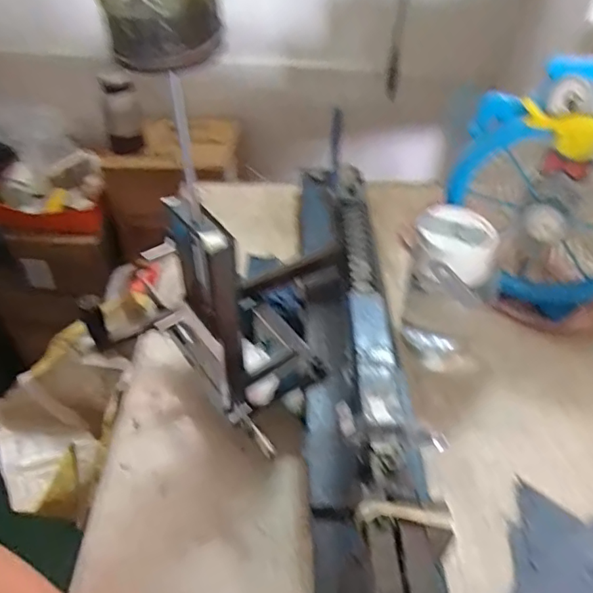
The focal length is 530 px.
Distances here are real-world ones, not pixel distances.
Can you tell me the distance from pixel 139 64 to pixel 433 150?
3.734 ft

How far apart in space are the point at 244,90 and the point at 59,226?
51.9 centimetres

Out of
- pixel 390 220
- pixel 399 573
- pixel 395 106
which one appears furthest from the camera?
pixel 395 106

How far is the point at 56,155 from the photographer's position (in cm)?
130.4

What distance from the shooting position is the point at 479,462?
509 mm

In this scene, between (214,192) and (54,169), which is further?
(54,169)

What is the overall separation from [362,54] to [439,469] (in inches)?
39.60

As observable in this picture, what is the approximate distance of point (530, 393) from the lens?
589mm

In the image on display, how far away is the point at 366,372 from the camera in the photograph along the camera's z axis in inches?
15.71

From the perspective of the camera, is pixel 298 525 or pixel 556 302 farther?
pixel 556 302

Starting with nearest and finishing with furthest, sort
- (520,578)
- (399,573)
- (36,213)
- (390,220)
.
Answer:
1. (399,573)
2. (520,578)
3. (390,220)
4. (36,213)

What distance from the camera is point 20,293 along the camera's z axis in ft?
4.187

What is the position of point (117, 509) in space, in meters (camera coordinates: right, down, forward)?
(-0.164, 0.194, 0.490)

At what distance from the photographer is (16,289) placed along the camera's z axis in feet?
4.155

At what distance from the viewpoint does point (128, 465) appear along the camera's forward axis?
0.521m

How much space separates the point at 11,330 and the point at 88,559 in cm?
105.1

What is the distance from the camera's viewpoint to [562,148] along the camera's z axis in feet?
1.759

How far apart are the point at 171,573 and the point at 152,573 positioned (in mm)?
15

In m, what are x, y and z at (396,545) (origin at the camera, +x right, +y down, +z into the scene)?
(0.058, 0.143, 0.314)

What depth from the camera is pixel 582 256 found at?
2.155ft

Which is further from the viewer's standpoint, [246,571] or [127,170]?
[127,170]

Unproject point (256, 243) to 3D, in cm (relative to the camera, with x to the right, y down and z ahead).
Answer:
(-5.9, -8.0, 77.1)

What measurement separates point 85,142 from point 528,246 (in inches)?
41.60
